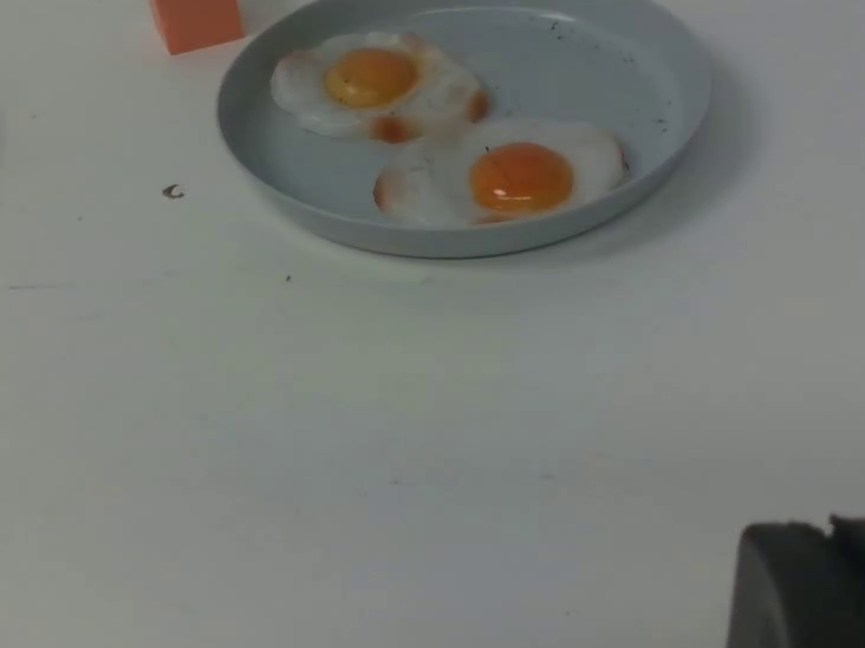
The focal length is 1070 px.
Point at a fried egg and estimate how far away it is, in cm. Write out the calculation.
Location: (376, 85)
Edges: (271, 87), (481, 87)
Apparent size = 481 − 271 = 210 px
Actual size ≈ 8.6 cm
Depth = focal length × actual size ÷ apparent size = 1070 × 8.6 ÷ 210 = 43.8 cm
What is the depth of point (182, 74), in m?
0.473
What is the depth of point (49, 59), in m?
0.492
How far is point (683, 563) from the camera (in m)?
0.274
